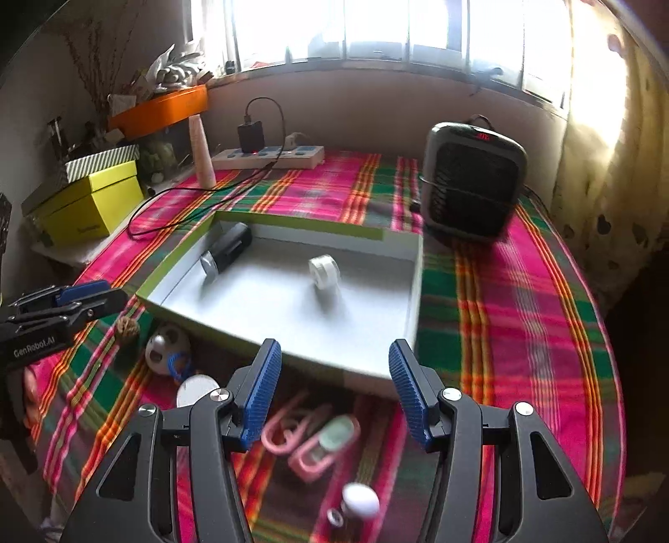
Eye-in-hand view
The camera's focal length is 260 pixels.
(1) how far is pixel <245, 158> from pixel <517, 364> in real life
Solution: I get 55.1 cm.
(2) how far is pixel <304, 438> from pixel <507, 278> in real life
Solution: I get 25.4 cm.
(3) how far is pixel <473, 275> from pixel <465, 376> in real life
Solution: I get 11.7 cm.
